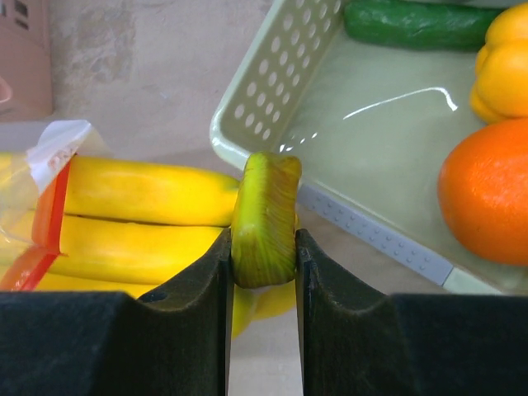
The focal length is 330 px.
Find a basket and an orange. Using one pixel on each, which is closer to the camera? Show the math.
Basket: at (373, 117), depth ≈ 23.5 cm
Orange: at (483, 177), depth ≈ 16.1 cm
Compare the depths: 16.1 < 23.5
Closer to the camera: orange
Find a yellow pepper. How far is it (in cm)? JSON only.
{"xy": [499, 91], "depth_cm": 16.8}
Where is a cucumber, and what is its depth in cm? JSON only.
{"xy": [413, 25], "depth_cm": 20.6}
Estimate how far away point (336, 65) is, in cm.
24.6
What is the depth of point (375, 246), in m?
0.152
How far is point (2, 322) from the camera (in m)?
0.033
